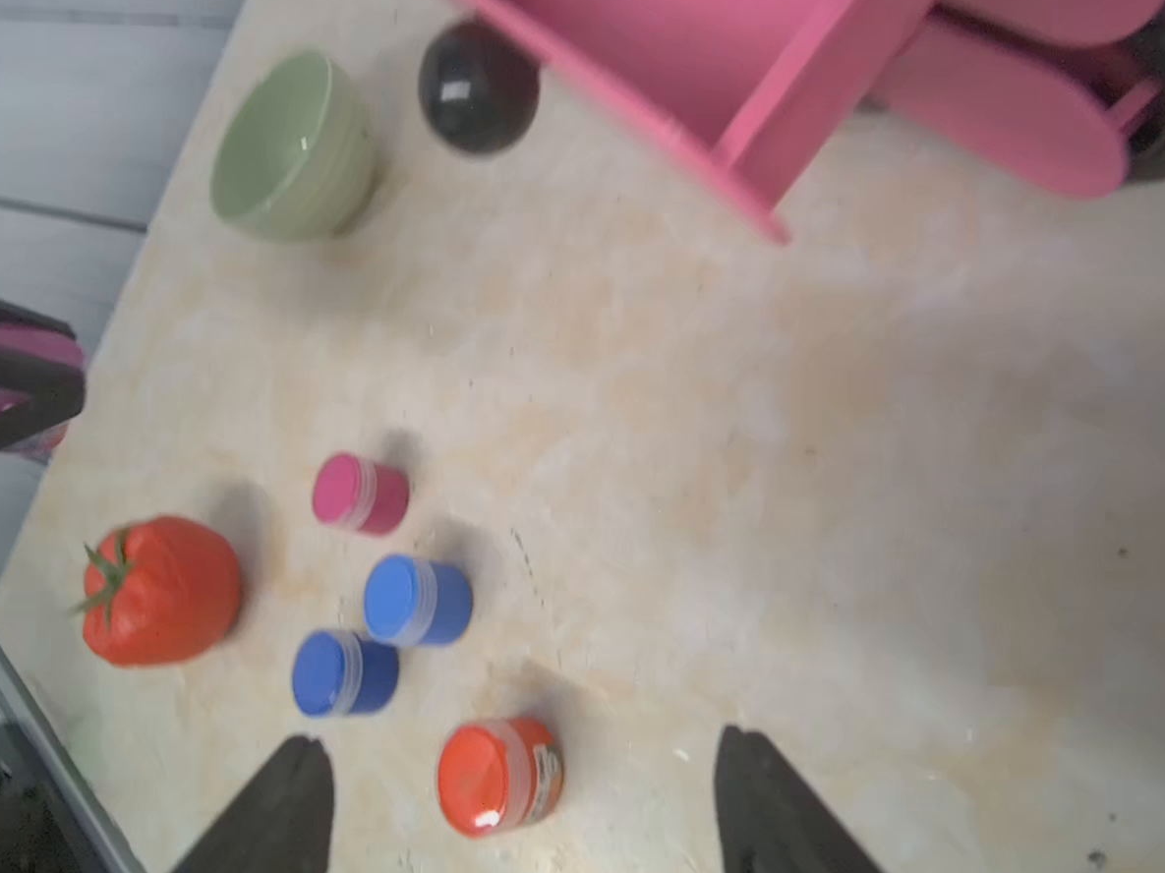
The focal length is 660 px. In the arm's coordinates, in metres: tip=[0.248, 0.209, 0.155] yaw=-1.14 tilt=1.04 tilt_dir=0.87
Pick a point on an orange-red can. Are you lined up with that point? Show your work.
Orange-red can: pixel (496, 780)
Going straight down, the gripper lands at: (801, 721)
Error right in the picture ≈ -0.087 m
Error up in the picture ≈ -0.017 m
Picture right, in the arm's axes = (cos(yaw), sin(yaw)) = (cos(-1.14), sin(-1.14)) = (0.418, -0.909)
Picture up, in the arm's axes = (-sin(yaw), cos(yaw)) = (0.909, 0.418)
Move = error right × picture right + error up × picture up = -0.087 × (0.418, -0.909) + (-0.017) × (0.909, 0.418) = (-0.052, 0.072) m
Goal = tip + move = (0.248, 0.209) + (-0.052, 0.072) = (0.196, 0.281) m
Distance to move = √((-0.052)² + 0.072²) = 0.089 m
Lined up (within 0.02 m)? 0.089 ≥ 0.02, so no
